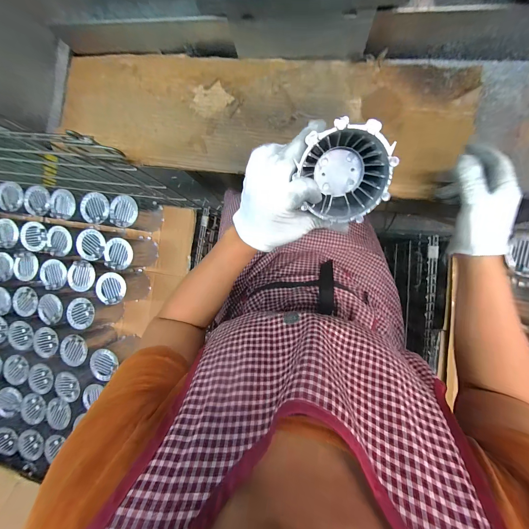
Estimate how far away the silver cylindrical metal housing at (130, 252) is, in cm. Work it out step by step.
Endpoints: (103, 253), (157, 256)
True span ≈ 16.2 cm
Span in the image = √((157 − 103)² + (256 − 253)²) = 54 px
Focal length ≈ 230 px
Distance = focal length × true span / span in the image = 230 × 16.2 / 54 = 69.0 cm
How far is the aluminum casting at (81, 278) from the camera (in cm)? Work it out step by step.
Endpoints: (81, 260), (81, 292)
True span ≈ 9.2 cm
Span in the image = 292 − 260 = 32 px
Distance = focal length × true span / span in the image = 230 × 9.2 / 32 = 66.1 cm
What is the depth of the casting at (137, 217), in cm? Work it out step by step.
Endpoints: (109, 209), (162, 217)
True span ≈ 16.0 cm
Span in the image = √((162 − 109)² + (217 − 209)²) = 54 px
Distance = focal length × true span / span in the image = 230 × 16.0 / 54 = 68.1 cm
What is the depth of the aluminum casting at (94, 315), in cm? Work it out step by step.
Endpoints: (65, 311), (120, 318)
True span ≈ 17.1 cm
Span in the image = √((120 − 65)² + (318 − 311)²) = 55 px
Distance = focal length × true span / span in the image = 230 × 17.1 / 55 = 71.5 cm
